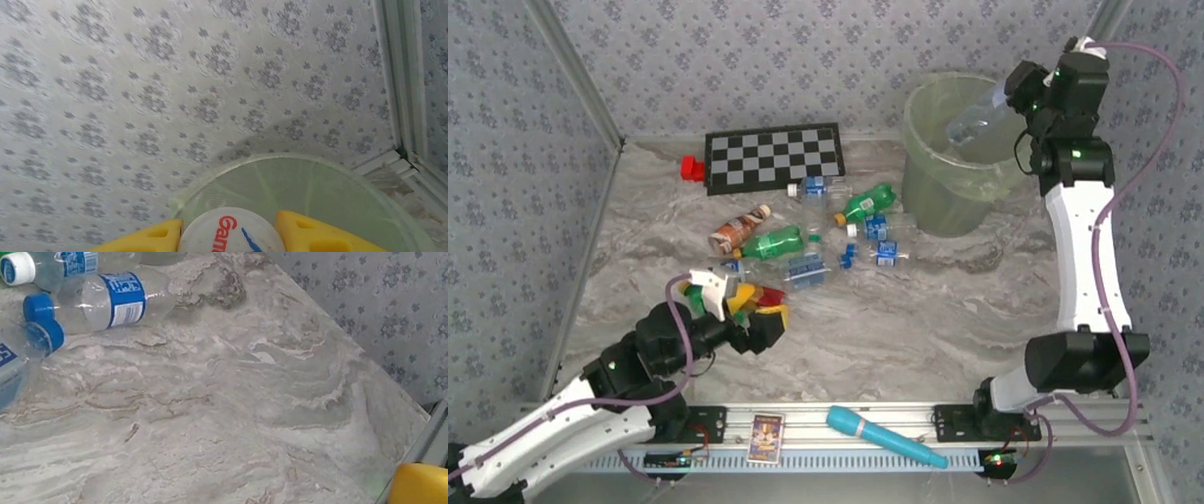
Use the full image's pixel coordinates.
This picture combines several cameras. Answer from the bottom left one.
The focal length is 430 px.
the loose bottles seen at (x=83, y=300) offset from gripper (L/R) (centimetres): left: 8
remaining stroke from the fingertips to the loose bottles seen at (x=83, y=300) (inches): 12
